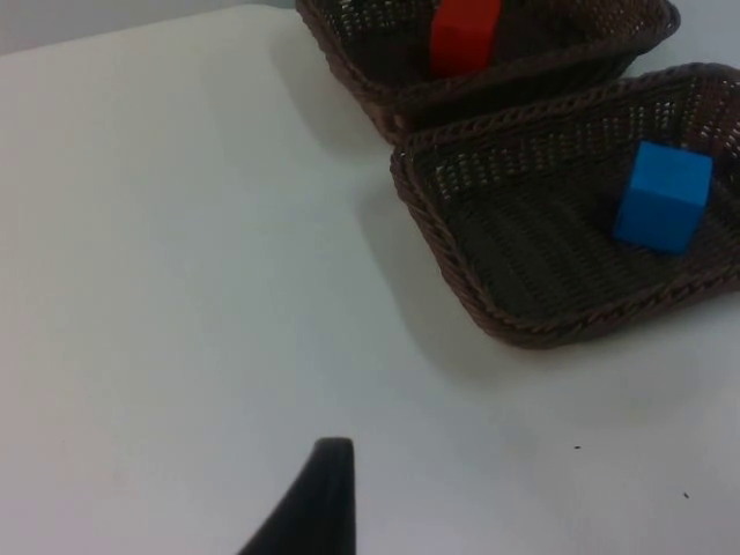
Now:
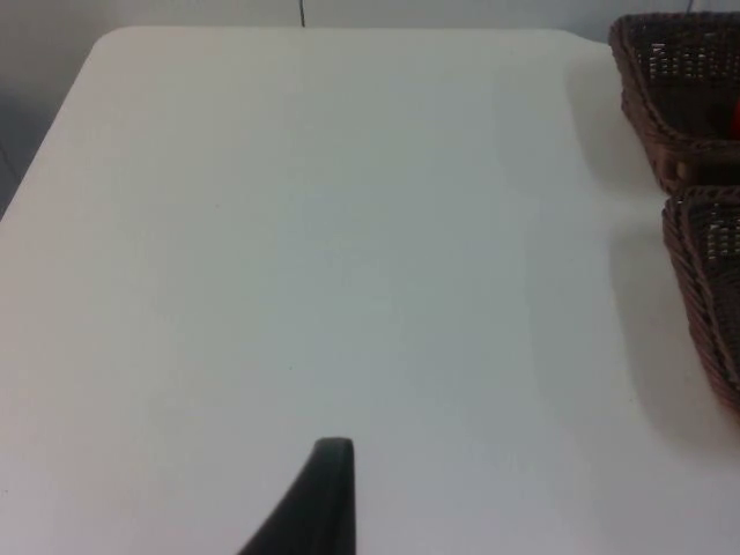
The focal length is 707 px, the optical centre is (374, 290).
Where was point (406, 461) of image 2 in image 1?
[215, 499]
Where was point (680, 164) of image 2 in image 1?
[395, 116]
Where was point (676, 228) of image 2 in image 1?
[406, 180]
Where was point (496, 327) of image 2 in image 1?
[270, 326]
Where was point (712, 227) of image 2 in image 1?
[438, 169]
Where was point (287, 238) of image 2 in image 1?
[13, 301]
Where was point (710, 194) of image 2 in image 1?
[428, 139]
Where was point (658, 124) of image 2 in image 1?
[362, 82]
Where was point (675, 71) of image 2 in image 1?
[369, 23]
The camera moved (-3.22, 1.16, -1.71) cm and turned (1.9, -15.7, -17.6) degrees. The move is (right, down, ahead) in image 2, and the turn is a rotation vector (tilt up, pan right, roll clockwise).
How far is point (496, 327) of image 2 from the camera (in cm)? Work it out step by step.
Same point in image 1: (270, 326)
Lens distortion: small
Corrected for the turn = (270, 326) rotated by (-1.9, 15.7, 17.6) degrees = (452, 346)
Parallax in x = 452 - 496 = -44 px
Pixels from centre = 452 - 374 = 78 px
Depth = (focal length * move right - pixels from centre * move ahead) / parallax = (707 * (-3.22) - 78 * (-1.71)) / (-44) = (-2276.54 - (-133.38)) / (-44) = -2143.16 / (-44) = 48.7 cm
